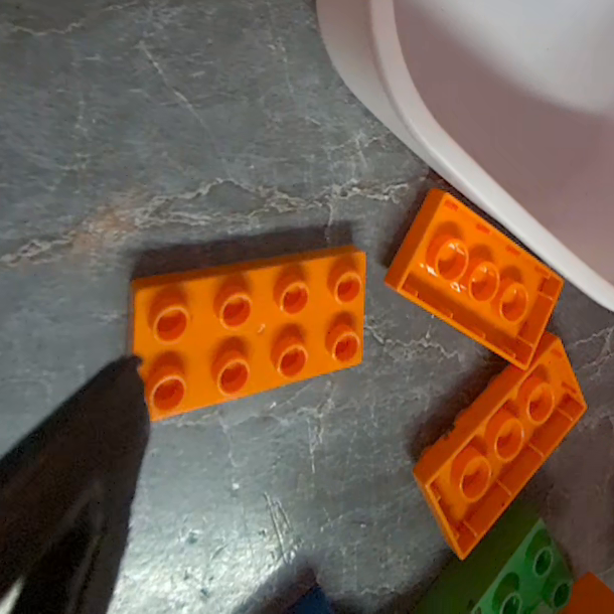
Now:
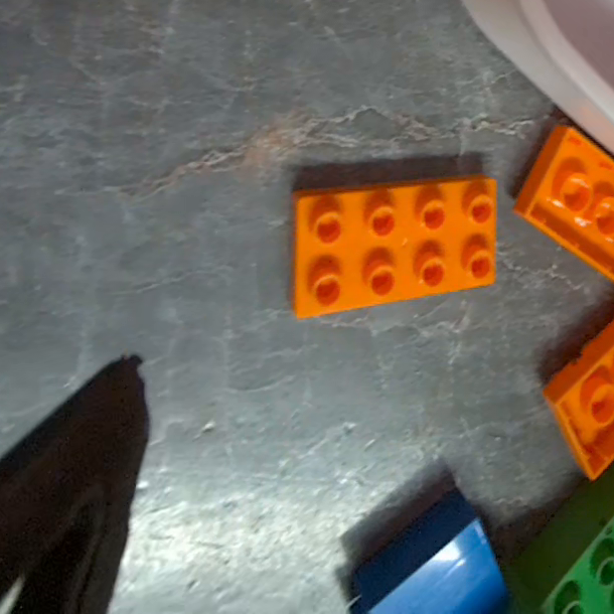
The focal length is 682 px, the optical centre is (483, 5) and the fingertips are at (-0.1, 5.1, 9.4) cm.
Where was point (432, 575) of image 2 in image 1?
out of view
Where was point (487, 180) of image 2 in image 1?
[356, 253]
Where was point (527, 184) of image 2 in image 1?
[401, 252]
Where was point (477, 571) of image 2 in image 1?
out of view
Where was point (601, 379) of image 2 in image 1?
[473, 451]
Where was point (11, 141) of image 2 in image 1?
out of view
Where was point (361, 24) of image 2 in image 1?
[219, 88]
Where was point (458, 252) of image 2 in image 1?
[322, 334]
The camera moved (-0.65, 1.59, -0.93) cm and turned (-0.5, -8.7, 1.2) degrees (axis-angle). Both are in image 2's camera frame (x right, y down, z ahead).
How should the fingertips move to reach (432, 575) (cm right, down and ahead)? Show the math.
In image 1: out of view, so can't triangulate
Depth by eye ≈ 20.1 cm
Right of the camera ≈ -1.5 cm
Down from the camera ≈ 15.8 cm
From the fingertips = (right, down, depth) - fingertips = (-1.5, 15.8, 20.1) - (-0.1, 5.1, 9.4) = (-1.4, 10.7, 10.7) cm
Between the fingers? no
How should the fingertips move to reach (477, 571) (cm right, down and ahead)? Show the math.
In image 1: out of view, so can't triangulate
Depth by eye ≈ 20.8 cm
Right of the camera ≈ -0.2 cm
Down from the camera ≈ 16.2 cm
From the fingertips = (right, down, depth) - fingertips = (-0.2, 16.2, 20.8) - (-0.1, 5.1, 9.4) = (-0.1, 11.1, 11.4) cm
Between the fingers? no
